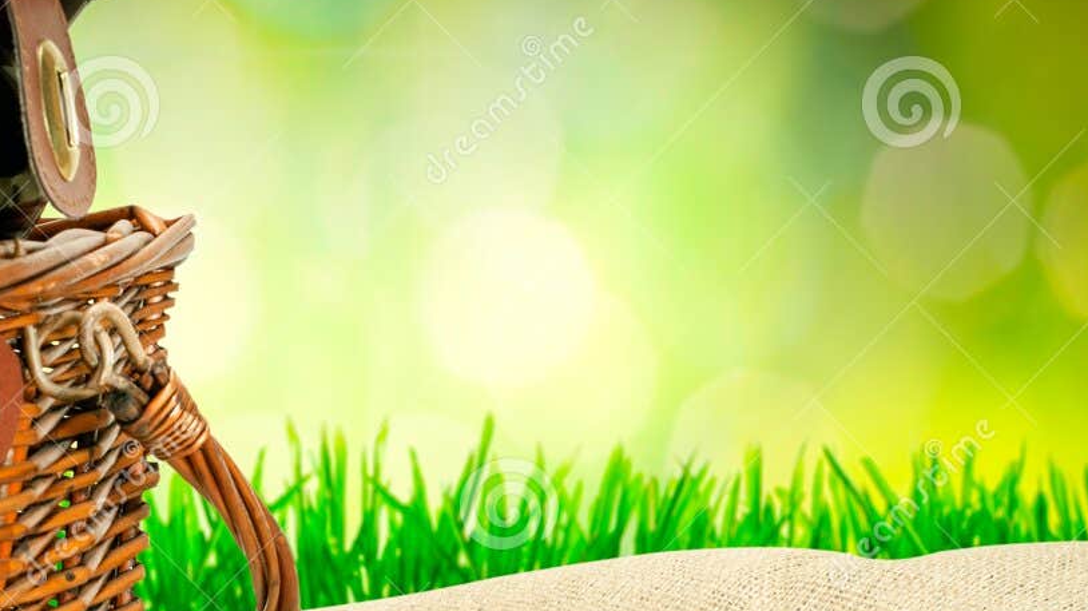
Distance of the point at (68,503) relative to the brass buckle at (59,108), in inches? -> 4.3 inches.
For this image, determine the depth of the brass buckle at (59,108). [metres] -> 0.784 metres.
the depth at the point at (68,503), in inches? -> 32.2 inches.
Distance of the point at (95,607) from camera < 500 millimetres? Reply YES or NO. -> NO.
